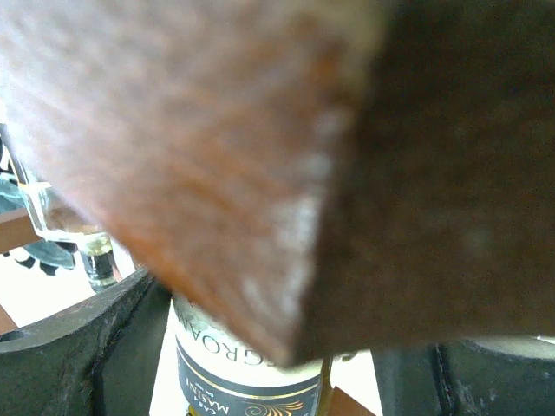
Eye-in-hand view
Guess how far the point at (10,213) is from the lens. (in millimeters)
314 mm
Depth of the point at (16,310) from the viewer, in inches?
34.2 in
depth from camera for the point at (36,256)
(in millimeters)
736 mm
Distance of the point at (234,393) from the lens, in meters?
0.129 m
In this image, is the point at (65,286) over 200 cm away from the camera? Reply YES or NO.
NO
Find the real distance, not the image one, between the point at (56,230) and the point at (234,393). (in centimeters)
20.7 cm
